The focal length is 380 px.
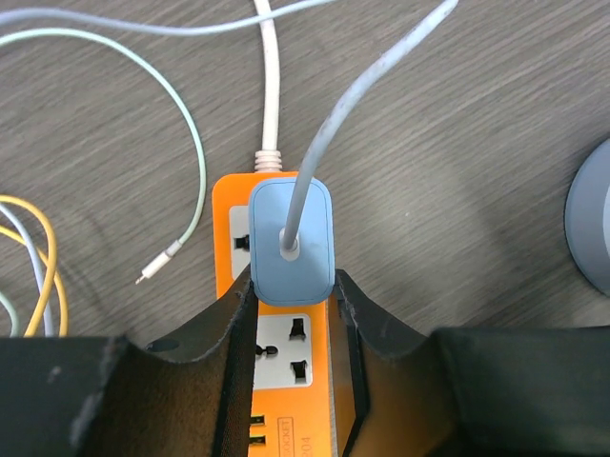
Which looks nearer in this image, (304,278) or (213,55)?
(304,278)

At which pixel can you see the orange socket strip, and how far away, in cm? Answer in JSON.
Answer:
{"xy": [229, 205], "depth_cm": 16.3}

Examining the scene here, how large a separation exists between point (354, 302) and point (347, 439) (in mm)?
34

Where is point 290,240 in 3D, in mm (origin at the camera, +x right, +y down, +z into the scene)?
(-5, 3, 119)

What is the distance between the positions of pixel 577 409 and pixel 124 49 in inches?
8.54

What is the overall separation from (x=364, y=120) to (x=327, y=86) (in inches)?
1.03

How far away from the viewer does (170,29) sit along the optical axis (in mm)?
190

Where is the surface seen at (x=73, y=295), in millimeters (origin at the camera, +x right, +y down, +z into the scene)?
(-121, 34, 193)

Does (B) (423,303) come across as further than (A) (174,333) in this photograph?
Yes

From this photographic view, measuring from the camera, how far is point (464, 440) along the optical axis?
0.118ft

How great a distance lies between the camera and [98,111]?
0.624 feet

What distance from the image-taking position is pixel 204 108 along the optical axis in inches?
7.56

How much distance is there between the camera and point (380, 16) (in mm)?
194

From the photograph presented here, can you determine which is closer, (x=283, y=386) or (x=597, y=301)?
(x=283, y=386)

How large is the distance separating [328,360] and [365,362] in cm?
10.7

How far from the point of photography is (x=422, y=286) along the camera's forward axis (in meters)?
0.20

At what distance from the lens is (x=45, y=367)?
1.26 inches

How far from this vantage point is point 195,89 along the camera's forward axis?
0.629ft
